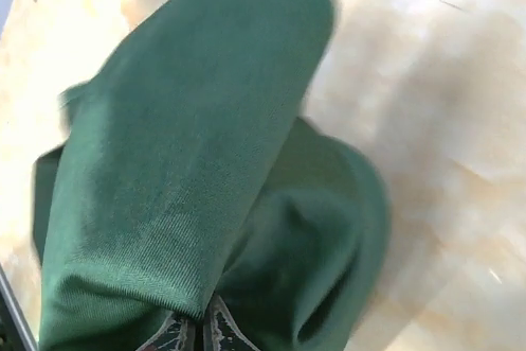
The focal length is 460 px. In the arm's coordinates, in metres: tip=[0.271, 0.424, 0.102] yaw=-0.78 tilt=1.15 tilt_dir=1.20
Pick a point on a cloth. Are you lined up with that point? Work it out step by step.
Cloth: pixel (202, 197)
Going straight down, the gripper lands at: (201, 303)
Gap right in the picture ≈ 0.022 m
Gap up in the picture ≈ 0.027 m
Picture right, in the arm's axes = (cos(yaw), sin(yaw)) = (cos(-0.78), sin(-0.78)) = (0.711, -0.703)
Picture up, in the arm's axes = (-sin(yaw), cos(yaw)) = (0.703, 0.711)
Move = gap right * picture right + gap up * picture up = 0.022 * (0.711, -0.703) + 0.027 * (0.703, 0.711) = (0.035, 0.004) m
Target = tip + move = (0.271, 0.424) + (0.035, 0.004) = (0.306, 0.428) m
Length of the move = sqrt(0.035^2 + 0.004^2) = 0.035 m
Lined up (within 0.02 m)? 0.035 >= 0.02, so no
